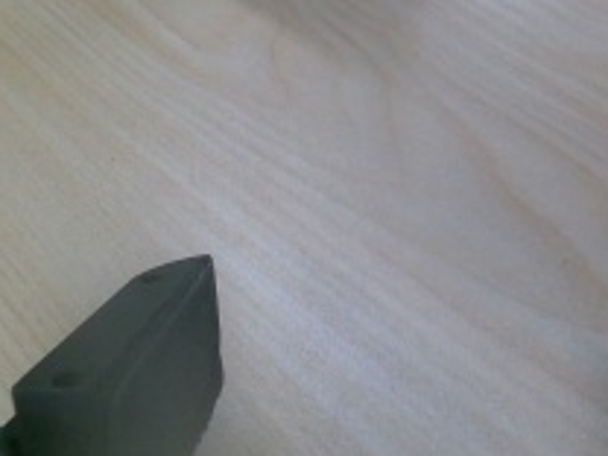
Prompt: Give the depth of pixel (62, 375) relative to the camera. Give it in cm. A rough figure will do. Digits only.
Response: 7

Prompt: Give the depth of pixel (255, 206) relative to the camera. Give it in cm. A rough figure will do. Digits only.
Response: 15

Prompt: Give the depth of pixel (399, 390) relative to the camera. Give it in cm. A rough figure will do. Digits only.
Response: 12

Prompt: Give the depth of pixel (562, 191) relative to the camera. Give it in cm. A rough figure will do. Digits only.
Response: 14

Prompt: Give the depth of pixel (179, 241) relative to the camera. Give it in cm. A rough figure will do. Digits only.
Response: 15

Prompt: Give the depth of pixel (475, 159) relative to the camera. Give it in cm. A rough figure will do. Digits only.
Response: 15

